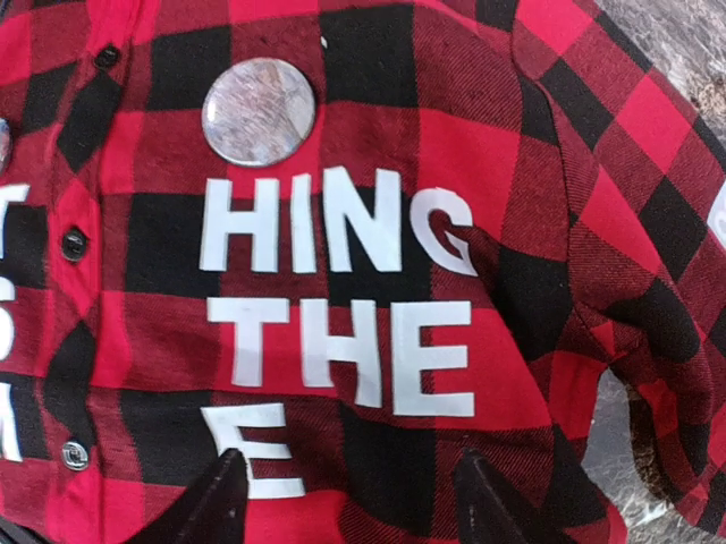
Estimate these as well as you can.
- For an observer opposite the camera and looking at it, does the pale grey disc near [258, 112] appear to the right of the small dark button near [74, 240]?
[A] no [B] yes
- A
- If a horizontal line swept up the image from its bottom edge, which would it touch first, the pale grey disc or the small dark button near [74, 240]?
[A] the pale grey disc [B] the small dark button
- B
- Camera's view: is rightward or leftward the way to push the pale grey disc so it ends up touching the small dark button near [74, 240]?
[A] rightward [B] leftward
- B
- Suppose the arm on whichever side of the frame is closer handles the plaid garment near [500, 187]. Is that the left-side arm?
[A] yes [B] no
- B
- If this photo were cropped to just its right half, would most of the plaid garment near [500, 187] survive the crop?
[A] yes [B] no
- A
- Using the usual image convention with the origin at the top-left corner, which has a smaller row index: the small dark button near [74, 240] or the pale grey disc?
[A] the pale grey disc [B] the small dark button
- A
